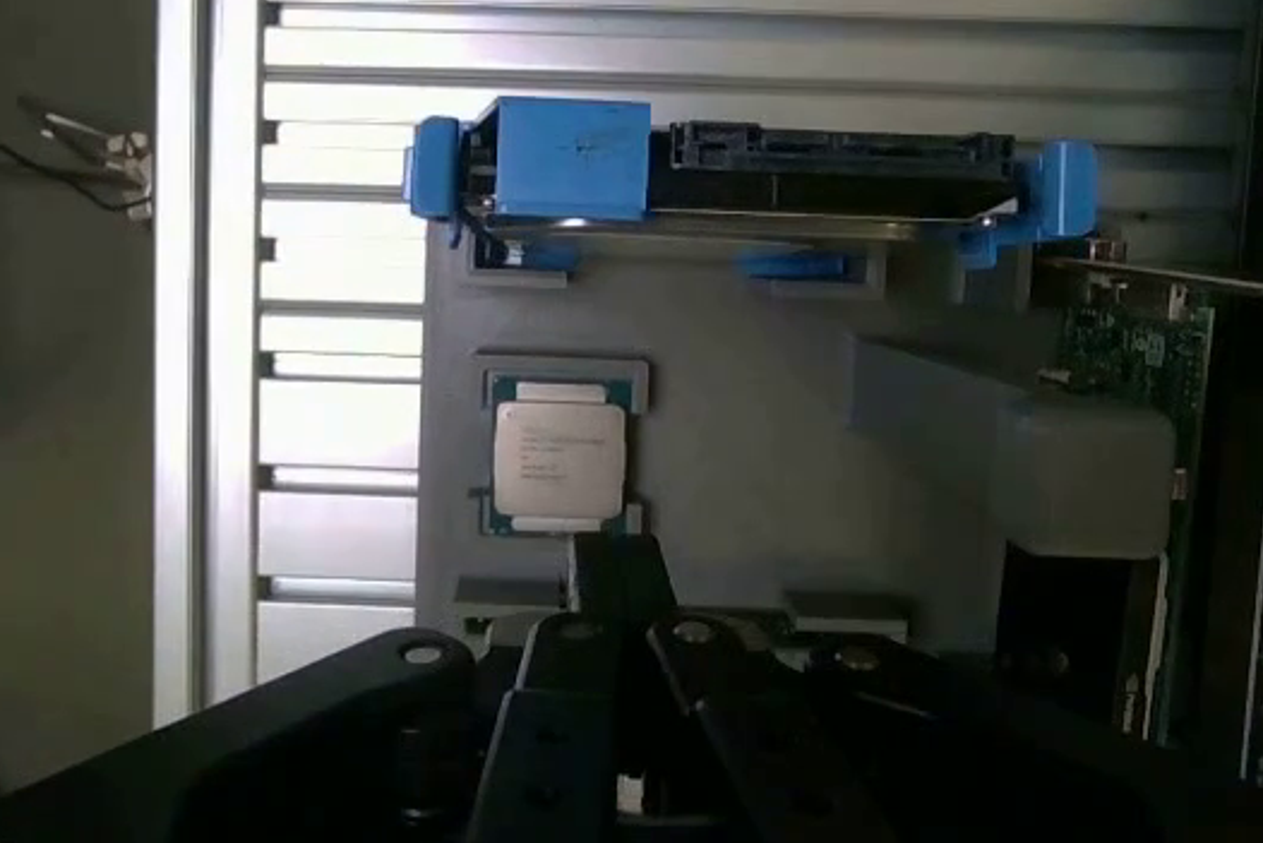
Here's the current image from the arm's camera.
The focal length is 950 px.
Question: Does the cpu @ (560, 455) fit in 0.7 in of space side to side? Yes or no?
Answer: No

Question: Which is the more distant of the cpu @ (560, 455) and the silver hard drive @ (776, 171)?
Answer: The cpu

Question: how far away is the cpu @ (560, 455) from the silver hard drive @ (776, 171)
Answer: 16 cm

